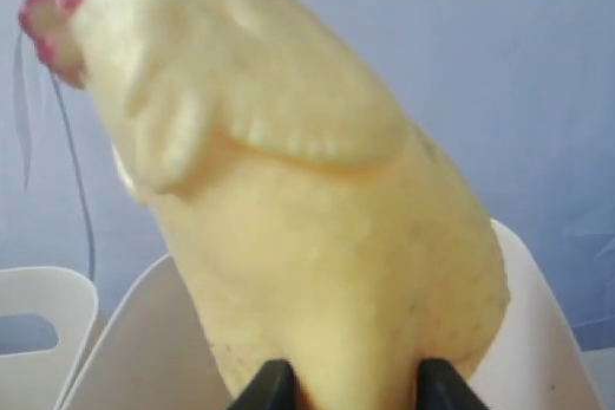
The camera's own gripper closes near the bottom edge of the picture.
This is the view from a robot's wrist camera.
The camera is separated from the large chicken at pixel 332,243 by 10 cm.
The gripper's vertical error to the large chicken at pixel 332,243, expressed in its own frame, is 4 cm up.
